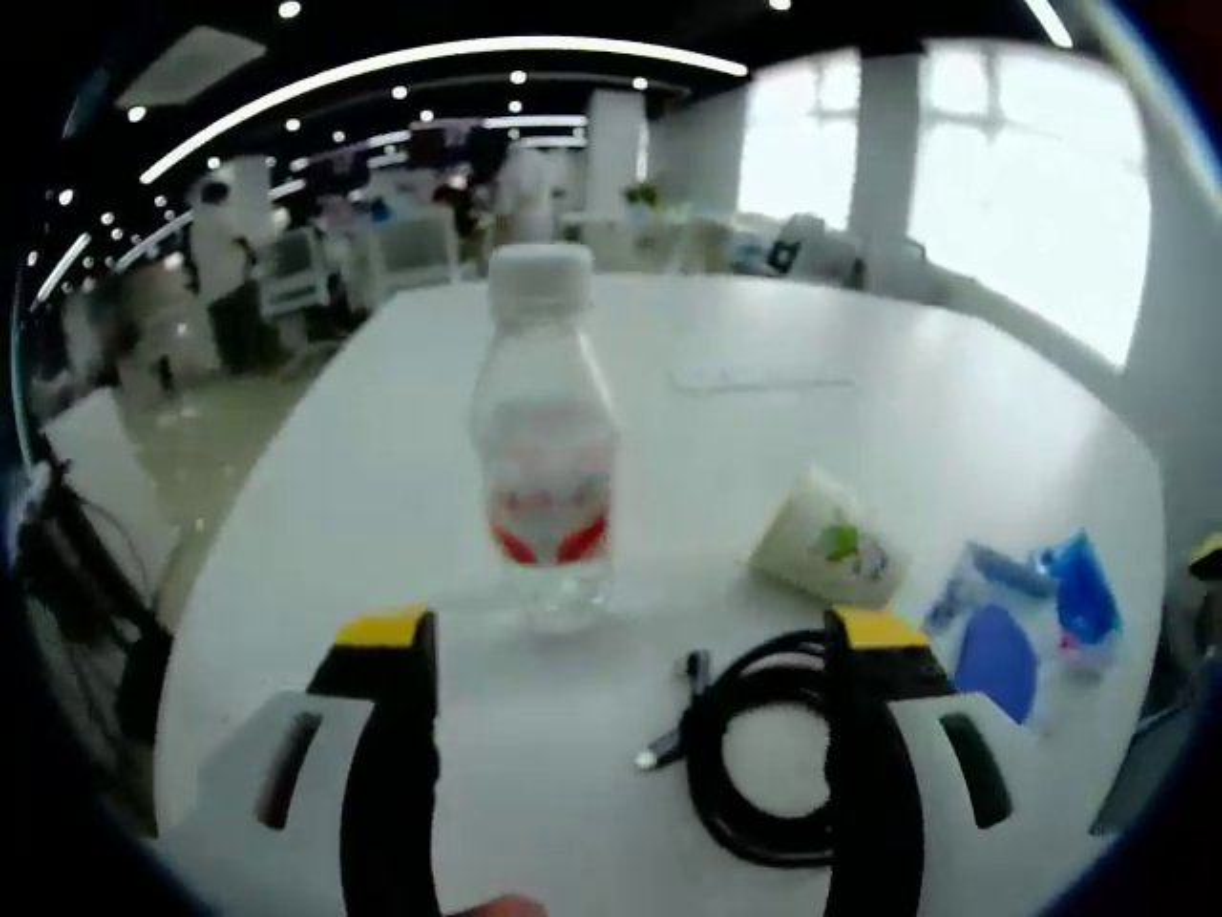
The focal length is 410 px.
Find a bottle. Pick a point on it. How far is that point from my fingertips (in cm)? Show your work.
Where the fingertips would meet: pixel (617, 605), depth ≈ 12.4 cm
Bottle: pixel (545, 434), depth ≈ 12.6 cm
Forward = object depth - fingertip depth = 12.6 - 12.4 = 0.2 cm
Right of the fingertips ≈ -2.3 cm
Down from the fingertips ≈ -5.5 cm
Straight-line distance = √(forward² + right² + down²) = √(0.2² + (-2.3)² + (-5.5)²) = 6.0 cm
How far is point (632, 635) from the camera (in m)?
0.194
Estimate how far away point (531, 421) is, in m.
0.123
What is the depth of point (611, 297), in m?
0.717
